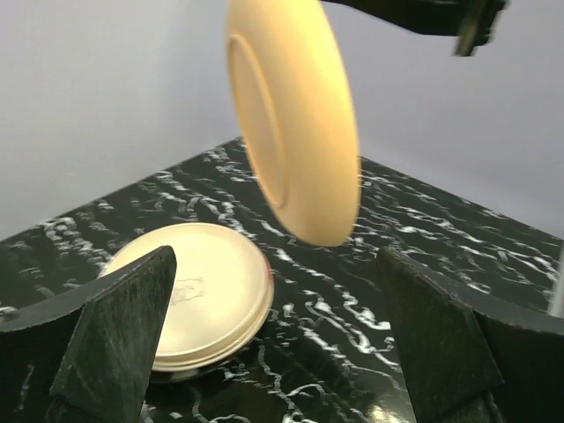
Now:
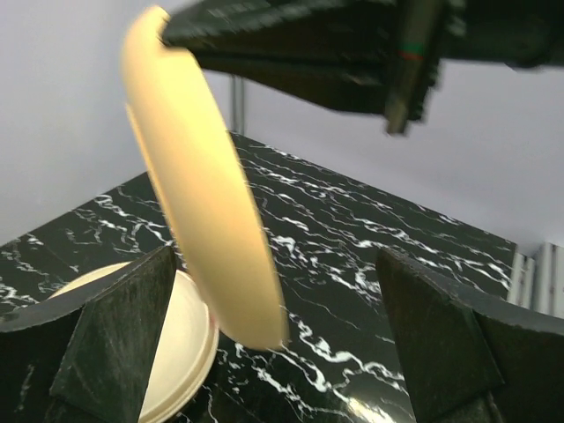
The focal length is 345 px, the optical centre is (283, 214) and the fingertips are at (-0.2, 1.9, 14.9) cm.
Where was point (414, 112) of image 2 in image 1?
[482, 36]
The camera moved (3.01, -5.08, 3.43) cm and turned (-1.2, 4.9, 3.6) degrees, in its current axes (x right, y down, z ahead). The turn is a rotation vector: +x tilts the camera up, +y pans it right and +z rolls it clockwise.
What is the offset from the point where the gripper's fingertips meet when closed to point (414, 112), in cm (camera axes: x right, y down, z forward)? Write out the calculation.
Same point in image 1: (482, 36)
Lens distortion: small
With the camera's turn undone = (482, 36) rotated by (1.2, -4.9, -3.6) degrees = (435, 24)
Parallax in y = 24 - 112 = -88 px
Pixels from centre = 24 - 214 = -190 px
Depth = (focal length · move down - pixels from centre · move ahead) / parallax = (345 · (-5.08) - (-190) · 3.43) / (-88) = (-1752.6 - (-651.7)) / (-88) = -1100.9 / (-88) = 12.5 cm
Right of the camera = (x - centre x) · depth / focal length = (414 - 283) · 12.5 / 345 = 4.7 cm
Down from the camera = (y - centre y) · depth / focal length = (112 - 214) · 12.5 / 345 = -3.7 cm
Offset = (right, down, depth) - fingertips = (4.7, -3.7, 12.5) - (-0.2, 1.9, 14.9) = (4.9, -5.6, -2.4) cm
If I closed now, would that point be between the fingertips? no
